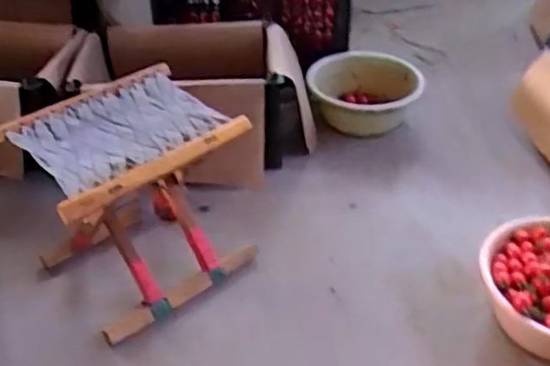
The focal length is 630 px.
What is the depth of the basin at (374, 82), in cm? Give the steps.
Edge pixels: (306, 84), (425, 84)
True span: about 27.6 cm
Span in the image = 425 - 306 = 119 px
Depth = focal length * true span / span in the image = 630 * 27.6 / 119 = 146.1 cm
